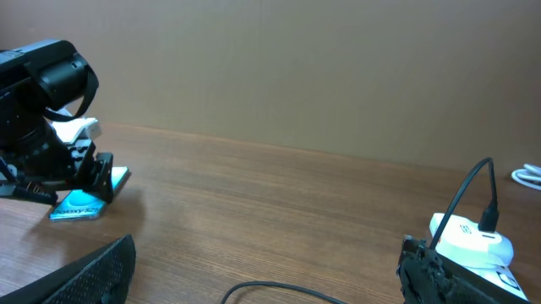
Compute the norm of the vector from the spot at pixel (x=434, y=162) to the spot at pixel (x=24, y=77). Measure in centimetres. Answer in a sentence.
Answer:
The 3D distance between the spot at pixel (x=434, y=162) and the spot at pixel (x=24, y=77) comes to 67.2 centimetres.
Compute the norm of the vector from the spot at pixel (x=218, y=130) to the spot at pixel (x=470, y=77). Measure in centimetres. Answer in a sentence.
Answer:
The 3D distance between the spot at pixel (x=218, y=130) and the spot at pixel (x=470, y=77) comes to 53.1 centimetres.
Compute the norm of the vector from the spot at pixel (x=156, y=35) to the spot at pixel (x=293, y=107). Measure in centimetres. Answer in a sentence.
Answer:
The 3D distance between the spot at pixel (x=156, y=35) and the spot at pixel (x=293, y=107) comes to 35.5 centimetres.
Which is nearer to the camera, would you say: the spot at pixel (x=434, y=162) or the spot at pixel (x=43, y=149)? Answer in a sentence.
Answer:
Checking the spot at pixel (x=434, y=162) against the spot at pixel (x=43, y=149), the one with less depth is the spot at pixel (x=43, y=149).
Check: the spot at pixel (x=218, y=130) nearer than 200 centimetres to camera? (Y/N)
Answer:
Y
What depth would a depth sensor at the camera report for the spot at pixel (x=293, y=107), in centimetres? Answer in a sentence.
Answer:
The distance between the lens and the spot at pixel (x=293, y=107) is 60.4 centimetres.
